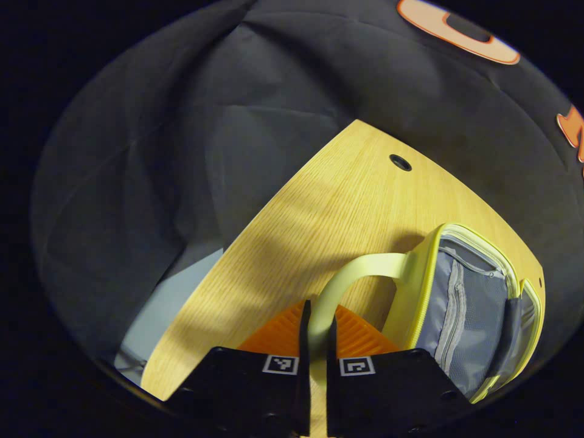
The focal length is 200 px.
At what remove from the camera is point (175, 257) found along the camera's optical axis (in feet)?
2.424

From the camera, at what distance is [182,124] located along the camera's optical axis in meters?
0.438

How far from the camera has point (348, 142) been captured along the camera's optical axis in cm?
38.2

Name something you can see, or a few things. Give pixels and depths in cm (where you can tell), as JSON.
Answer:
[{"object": "suitcase", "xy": [466, 297]}, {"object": "wooden table", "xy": [320, 207], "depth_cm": 25.3}]

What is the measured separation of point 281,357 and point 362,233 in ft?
0.675

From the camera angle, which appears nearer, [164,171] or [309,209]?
[309,209]

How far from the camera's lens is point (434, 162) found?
1.420 feet

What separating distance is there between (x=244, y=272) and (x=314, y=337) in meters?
0.108

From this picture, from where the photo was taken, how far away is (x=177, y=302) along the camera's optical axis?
696 mm

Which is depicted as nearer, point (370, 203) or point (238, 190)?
point (370, 203)

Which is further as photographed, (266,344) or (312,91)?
(312,91)

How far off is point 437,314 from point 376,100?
1.751 feet

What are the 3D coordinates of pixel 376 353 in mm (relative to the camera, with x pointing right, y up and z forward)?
(39, -77, 68)

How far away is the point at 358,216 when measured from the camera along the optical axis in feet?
0.844

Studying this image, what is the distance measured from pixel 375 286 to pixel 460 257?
153mm

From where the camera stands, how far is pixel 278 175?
0.627 meters

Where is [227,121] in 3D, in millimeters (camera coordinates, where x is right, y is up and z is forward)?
(-195, 314, 477)

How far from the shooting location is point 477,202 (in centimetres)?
38.2
